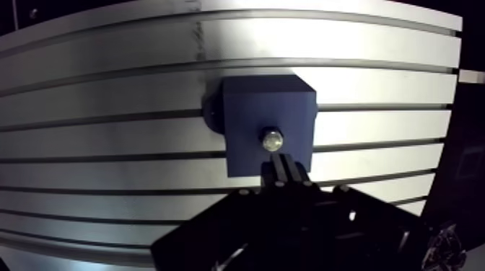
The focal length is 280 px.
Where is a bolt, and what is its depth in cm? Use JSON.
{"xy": [272, 138], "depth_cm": 21.7}
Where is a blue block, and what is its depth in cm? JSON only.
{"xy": [245, 115], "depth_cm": 21.8}
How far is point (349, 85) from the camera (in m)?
0.278
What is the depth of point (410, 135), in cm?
30.3
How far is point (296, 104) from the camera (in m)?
0.215
